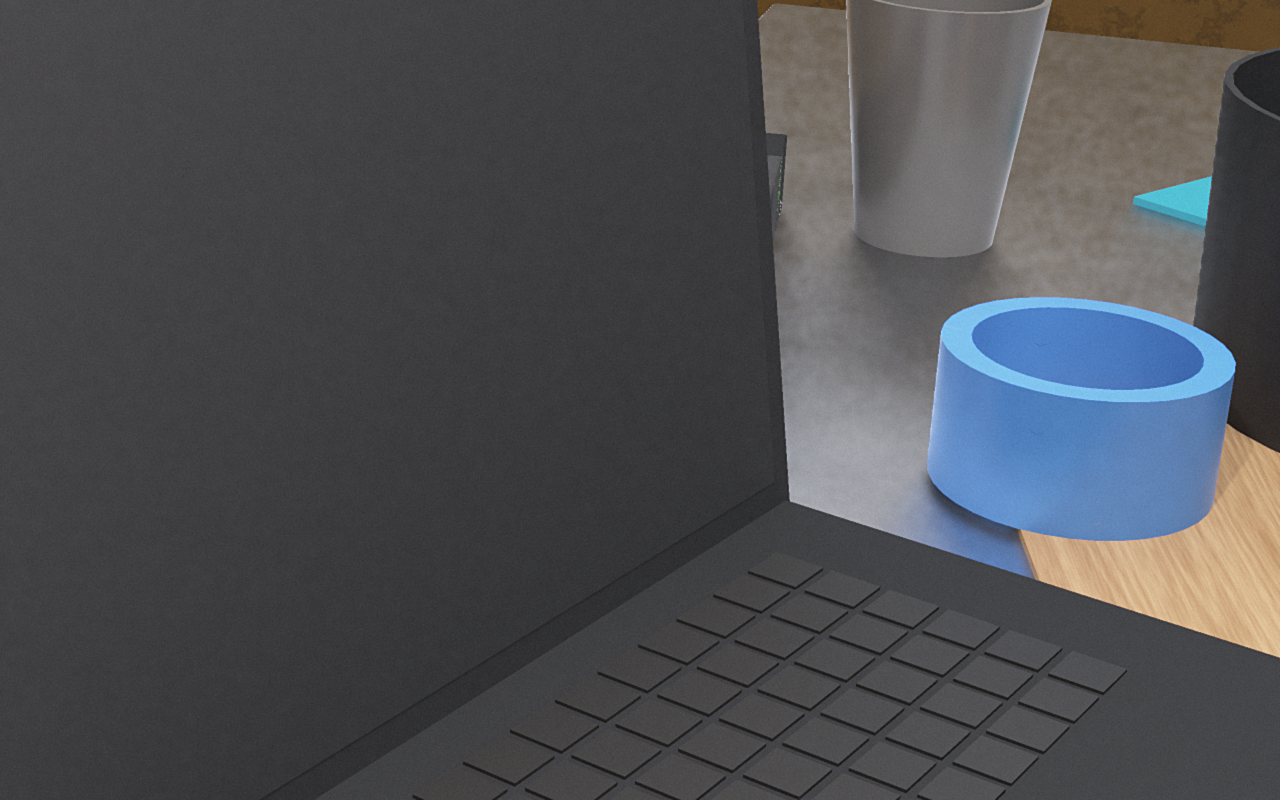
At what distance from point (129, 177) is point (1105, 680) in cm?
29.4

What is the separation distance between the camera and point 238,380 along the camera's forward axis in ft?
1.574

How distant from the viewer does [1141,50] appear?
136.8 cm

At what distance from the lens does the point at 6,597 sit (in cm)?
43.3

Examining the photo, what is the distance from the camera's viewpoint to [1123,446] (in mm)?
684

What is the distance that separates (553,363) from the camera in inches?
22.65

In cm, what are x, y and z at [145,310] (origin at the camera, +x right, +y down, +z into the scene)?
(-10.3, -1.9, 45.5)

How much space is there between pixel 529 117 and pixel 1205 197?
0.587 m

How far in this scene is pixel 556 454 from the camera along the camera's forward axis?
0.581 meters

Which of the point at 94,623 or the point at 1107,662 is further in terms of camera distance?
the point at 1107,662

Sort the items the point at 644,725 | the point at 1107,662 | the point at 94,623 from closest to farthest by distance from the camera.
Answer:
the point at 94,623 < the point at 644,725 < the point at 1107,662

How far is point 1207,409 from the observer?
69.3 cm

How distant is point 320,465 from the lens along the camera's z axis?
505mm

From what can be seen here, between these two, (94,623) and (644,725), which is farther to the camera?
(644,725)

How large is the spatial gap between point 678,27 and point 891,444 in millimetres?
215

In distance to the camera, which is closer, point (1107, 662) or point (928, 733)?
point (928, 733)

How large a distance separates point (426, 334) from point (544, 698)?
0.103 m

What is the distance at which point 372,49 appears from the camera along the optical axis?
1.655 feet

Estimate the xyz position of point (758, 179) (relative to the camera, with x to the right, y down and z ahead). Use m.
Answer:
(0.035, -0.066, 0.651)

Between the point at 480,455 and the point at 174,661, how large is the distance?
0.110 metres

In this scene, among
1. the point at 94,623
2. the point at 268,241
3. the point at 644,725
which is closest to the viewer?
the point at 94,623

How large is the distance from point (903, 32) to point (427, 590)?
18.11 inches

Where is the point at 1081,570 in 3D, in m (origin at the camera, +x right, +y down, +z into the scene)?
(0.137, 0.053, 0.676)
